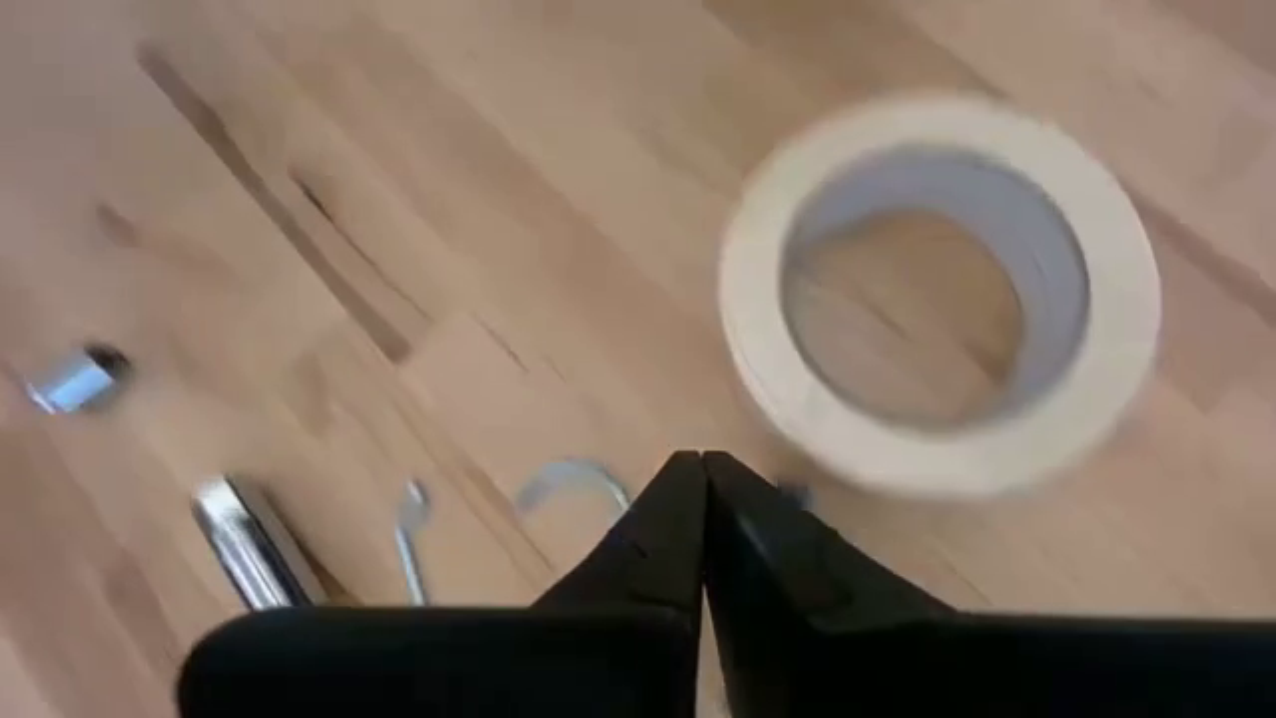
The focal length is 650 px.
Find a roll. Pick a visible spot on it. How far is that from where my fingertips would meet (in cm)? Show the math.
Where the fingertips would meet: at (702, 472), depth ~ 10.9 cm
Roll: at (950, 156), depth ~ 18.3 cm
Forward = object depth - fingertip depth = 18.3 - 10.9 = 7.4 cm
Right of the fingertips ~ 7.8 cm
Down from the fingertips ~ -7.7 cm
Straight-line distance = sqrt(forward**2 + right**2 + down**2) = sqrt(7.4**2 + 7.8**2 + (-7.7)**2) = 13.2 cm
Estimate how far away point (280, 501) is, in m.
0.23
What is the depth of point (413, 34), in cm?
26.1
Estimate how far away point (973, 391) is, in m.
0.20
